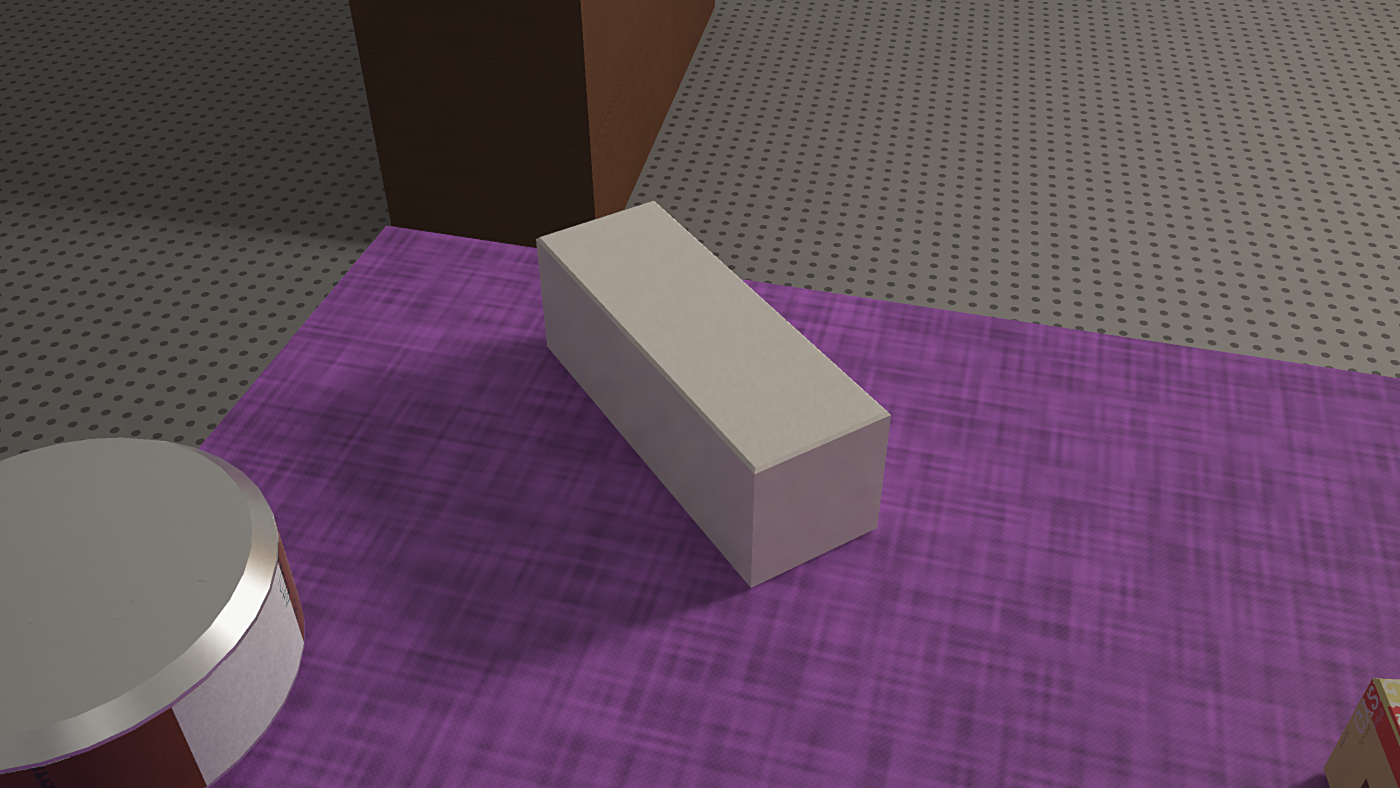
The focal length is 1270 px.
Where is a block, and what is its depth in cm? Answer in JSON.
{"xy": [714, 390], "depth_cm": 28.4}
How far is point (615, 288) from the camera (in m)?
0.31
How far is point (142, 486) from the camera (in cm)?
26.4
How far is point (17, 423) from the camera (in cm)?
133.7
